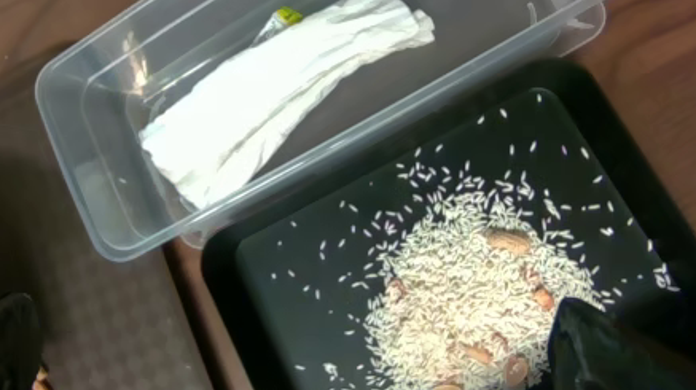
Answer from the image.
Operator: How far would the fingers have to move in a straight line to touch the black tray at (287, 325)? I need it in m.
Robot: Something like 0.283 meters.
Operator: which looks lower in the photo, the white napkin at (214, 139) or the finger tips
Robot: The finger tips are lower in the photo.
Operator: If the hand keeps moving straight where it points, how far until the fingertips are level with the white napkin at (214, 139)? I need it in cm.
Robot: About 25.0 centimeters, forward only.
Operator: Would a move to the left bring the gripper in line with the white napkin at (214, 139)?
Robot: Yes.
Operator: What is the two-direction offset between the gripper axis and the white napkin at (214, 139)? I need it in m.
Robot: You'd move 0.052 meters left and 0.065 meters down.
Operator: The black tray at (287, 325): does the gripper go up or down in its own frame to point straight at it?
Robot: The gripper should go down.
